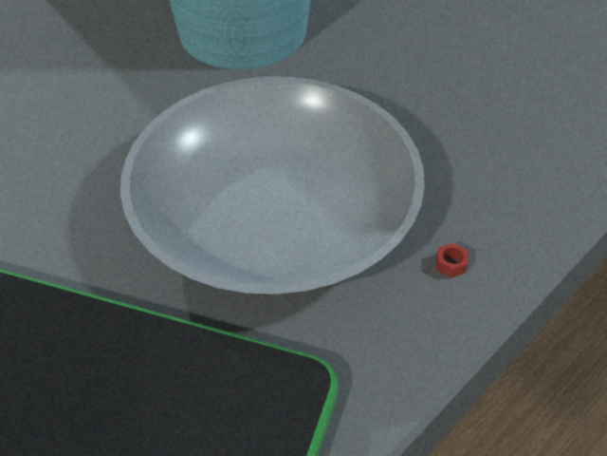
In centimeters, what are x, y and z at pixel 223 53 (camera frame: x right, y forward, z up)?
(-3.2, 33.7, 7.0)

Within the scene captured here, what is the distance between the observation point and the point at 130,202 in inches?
10.58

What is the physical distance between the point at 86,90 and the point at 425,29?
14.5 centimetres

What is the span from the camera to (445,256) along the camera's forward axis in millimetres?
277

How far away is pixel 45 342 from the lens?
0.25 meters

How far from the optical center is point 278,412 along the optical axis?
23.1cm

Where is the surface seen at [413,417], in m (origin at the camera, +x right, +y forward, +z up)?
(0.031, 0.239, -0.054)

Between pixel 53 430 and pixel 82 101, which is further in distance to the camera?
pixel 82 101

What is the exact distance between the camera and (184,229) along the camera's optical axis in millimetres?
279

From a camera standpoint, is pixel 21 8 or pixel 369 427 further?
pixel 21 8

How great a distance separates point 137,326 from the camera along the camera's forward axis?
0.820 feet

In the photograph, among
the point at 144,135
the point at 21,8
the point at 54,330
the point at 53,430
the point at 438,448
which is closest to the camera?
the point at 53,430

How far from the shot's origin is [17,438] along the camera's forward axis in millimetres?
226

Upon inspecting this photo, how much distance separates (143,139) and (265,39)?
7.4 cm

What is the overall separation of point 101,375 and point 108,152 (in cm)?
10.2

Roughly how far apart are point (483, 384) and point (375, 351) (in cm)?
4.0

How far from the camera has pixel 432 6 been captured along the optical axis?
1.222ft

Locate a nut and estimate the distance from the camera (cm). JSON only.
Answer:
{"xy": [454, 254], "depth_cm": 27.6}
